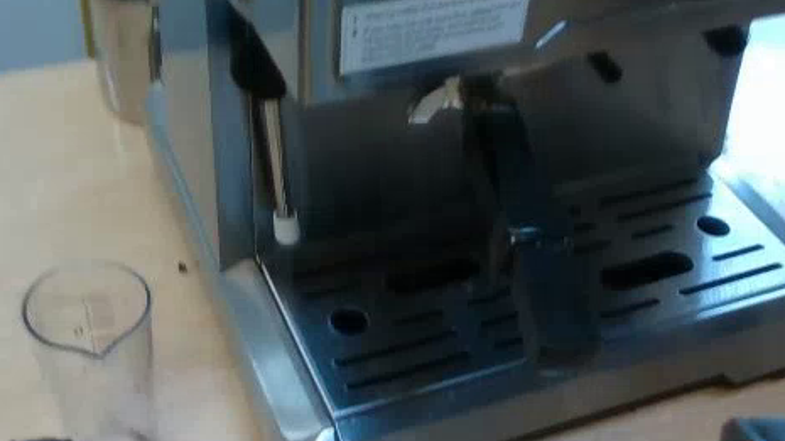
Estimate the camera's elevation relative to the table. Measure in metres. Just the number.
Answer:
0.43
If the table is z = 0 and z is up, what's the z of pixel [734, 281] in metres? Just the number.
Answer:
0.06
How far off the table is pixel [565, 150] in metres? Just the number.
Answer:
0.09
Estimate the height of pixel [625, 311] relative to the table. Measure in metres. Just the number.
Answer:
0.05
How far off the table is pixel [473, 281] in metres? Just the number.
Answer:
0.05
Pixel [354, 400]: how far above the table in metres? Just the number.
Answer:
0.05
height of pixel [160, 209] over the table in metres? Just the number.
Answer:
0.00
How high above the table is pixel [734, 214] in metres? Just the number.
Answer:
0.05
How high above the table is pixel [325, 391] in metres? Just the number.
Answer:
0.05
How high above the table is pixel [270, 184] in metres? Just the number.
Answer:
0.11
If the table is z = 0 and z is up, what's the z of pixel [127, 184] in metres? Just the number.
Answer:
0.00
